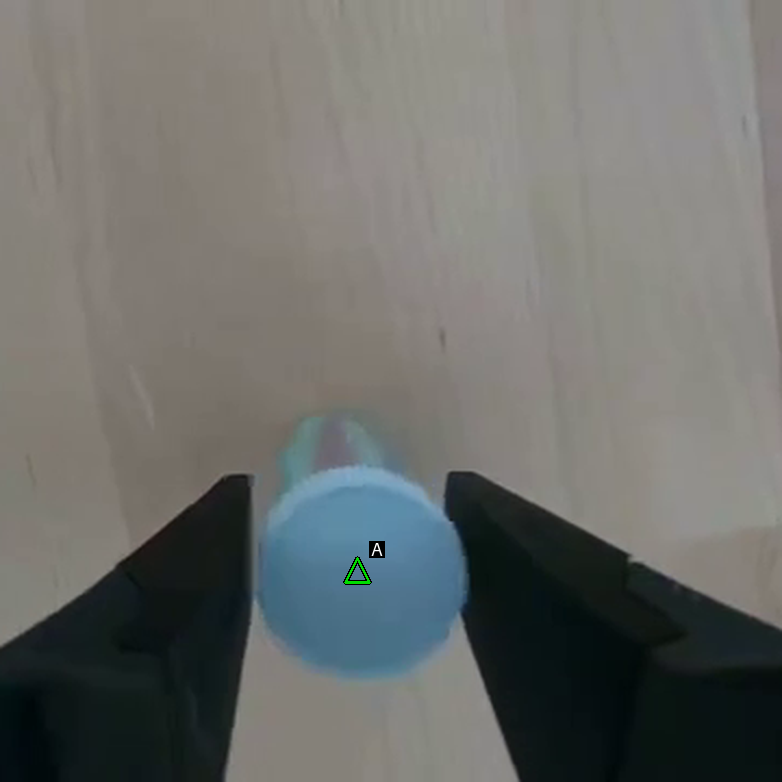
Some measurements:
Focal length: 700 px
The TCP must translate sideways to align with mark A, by 0.1in left.
